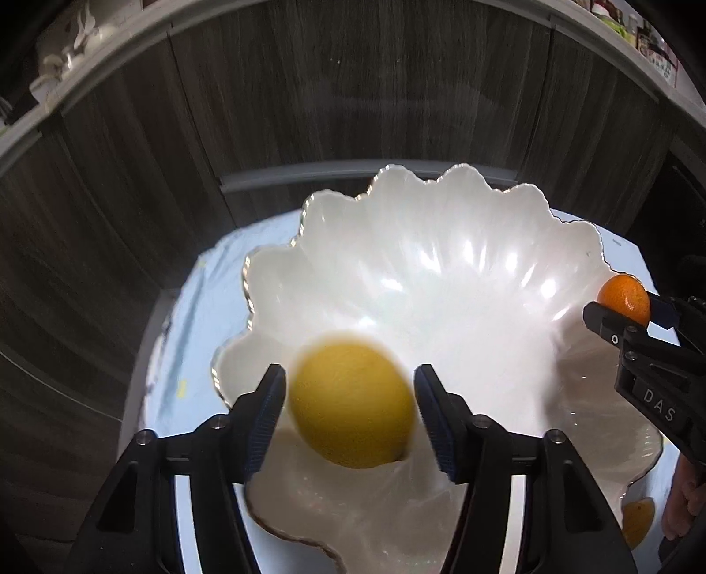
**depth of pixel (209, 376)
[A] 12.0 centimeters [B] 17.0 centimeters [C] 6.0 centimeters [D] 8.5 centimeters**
[B]

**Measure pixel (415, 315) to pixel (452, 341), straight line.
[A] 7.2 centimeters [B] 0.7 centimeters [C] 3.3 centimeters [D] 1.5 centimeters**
[C]

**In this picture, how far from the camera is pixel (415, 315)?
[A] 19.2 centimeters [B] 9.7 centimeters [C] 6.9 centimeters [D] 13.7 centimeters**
[A]

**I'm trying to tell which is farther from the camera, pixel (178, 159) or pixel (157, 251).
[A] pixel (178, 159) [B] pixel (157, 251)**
[B]

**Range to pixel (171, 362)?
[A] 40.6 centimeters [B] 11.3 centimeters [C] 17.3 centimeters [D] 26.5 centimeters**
[C]

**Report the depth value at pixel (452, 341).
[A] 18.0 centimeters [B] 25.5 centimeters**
[A]

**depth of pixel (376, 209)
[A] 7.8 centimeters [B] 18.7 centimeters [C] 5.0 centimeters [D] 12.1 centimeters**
[B]

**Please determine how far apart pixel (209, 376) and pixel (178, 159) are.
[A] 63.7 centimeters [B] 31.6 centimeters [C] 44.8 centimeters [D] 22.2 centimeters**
[C]

